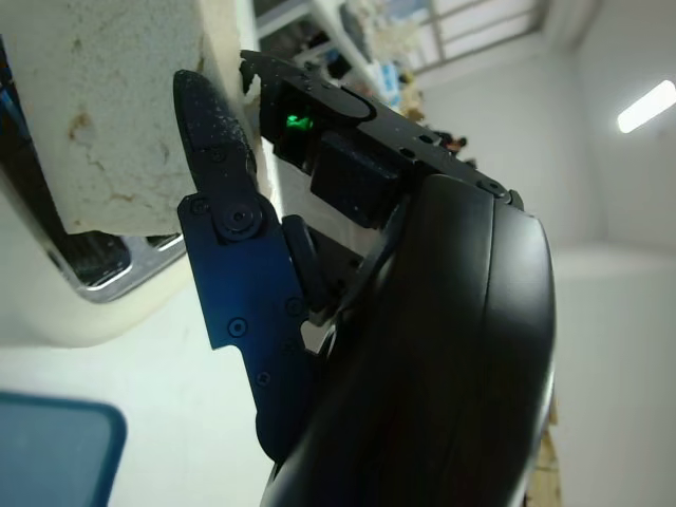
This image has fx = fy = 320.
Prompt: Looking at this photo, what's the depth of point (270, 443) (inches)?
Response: 2.6 in

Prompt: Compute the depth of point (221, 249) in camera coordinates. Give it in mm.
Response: 75 mm

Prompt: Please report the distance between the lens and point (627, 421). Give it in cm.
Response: 249.9 cm

